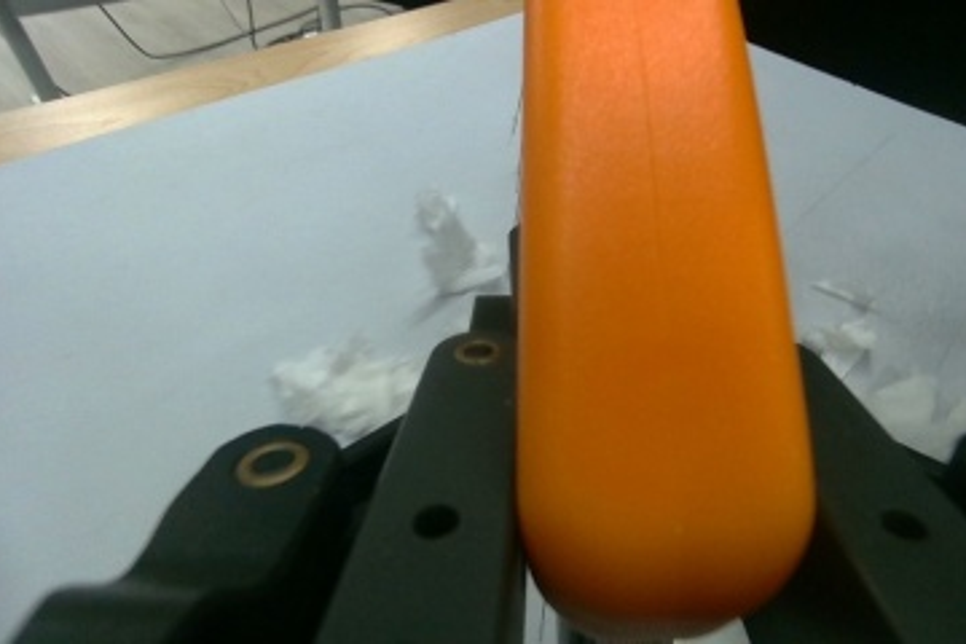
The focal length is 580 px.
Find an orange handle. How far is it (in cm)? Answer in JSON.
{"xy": [664, 470], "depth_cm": 6.0}
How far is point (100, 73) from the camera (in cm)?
150.7
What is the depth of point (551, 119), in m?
0.074
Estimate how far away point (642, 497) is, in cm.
5.9
